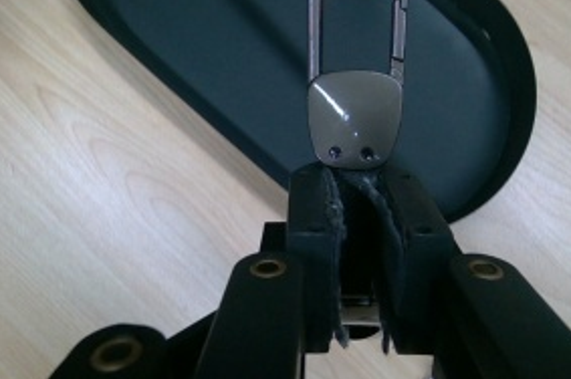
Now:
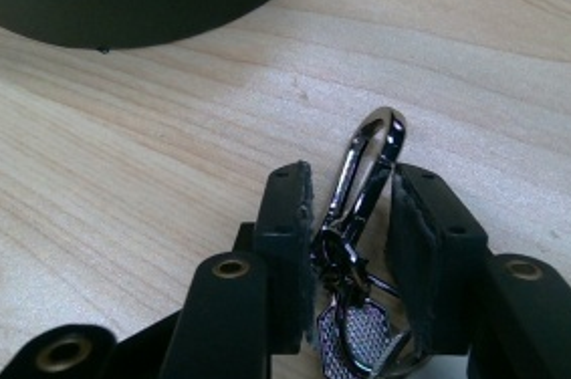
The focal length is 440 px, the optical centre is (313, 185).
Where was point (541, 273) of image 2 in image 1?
on the gripper
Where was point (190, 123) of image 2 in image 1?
hidden
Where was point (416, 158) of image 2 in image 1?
hidden
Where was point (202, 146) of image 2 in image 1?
hidden
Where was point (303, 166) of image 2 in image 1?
on the gripper
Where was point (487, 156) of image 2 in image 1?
hidden
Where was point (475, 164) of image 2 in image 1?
hidden
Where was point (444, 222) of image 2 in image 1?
on the gripper
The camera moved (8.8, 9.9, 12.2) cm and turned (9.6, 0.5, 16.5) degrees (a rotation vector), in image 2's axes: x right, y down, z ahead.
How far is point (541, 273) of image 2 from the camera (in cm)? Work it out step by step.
In image 1: it moves with the camera, so can't triangulate
Depth ≈ 6.9 cm
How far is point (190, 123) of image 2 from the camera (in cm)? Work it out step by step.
In image 1: hidden, so can't triangulate
Depth ≈ 12.0 cm
